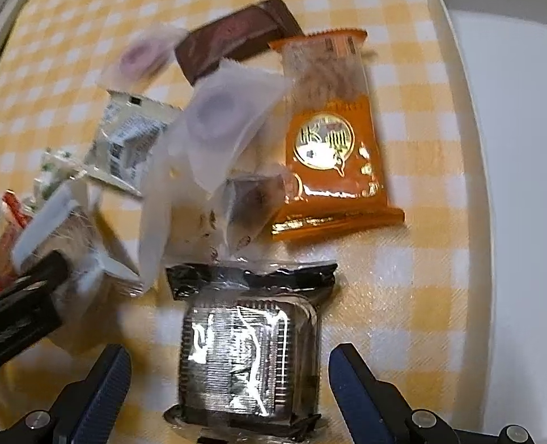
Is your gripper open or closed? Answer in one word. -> Open
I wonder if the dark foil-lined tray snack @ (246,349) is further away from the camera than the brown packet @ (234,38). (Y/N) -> N
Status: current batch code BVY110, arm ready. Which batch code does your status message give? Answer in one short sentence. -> The batch code is BVY110.
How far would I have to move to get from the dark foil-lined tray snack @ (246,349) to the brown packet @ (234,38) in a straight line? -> 19.8 cm
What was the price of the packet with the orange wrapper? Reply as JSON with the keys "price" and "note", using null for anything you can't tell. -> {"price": null, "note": "The price can't be told from the photo."}
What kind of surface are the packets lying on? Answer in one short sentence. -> They are lying on a yellow and white checked surface.
